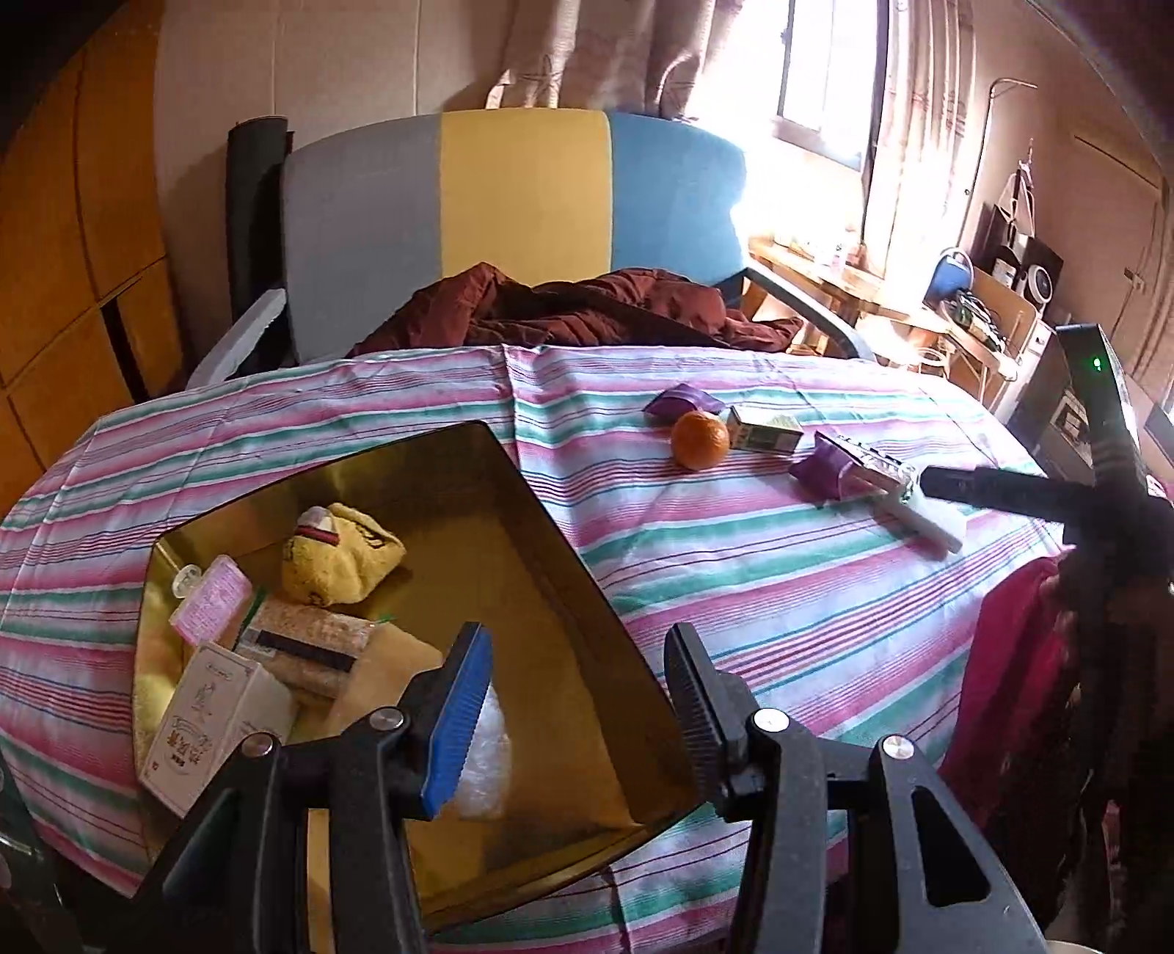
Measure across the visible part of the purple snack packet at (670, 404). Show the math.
Real size ~ 6.7 cm
Edge pixels: (644, 410), (712, 395)
Size in the image = sqrt((712 - 644)**2 + (410 - 395)**2) = 70 px
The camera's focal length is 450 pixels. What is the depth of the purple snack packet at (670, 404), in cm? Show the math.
Depth = focal length * real size / size in the image = 450 * 6.7 / 70 = 43.1 cm
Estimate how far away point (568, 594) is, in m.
0.260
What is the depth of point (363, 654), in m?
0.182
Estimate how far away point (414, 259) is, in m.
0.825
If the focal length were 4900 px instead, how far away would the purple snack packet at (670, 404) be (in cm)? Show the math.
Depth = focal length * real size / size in the image = 4900 * 6.7 / 70 = 469.0 cm
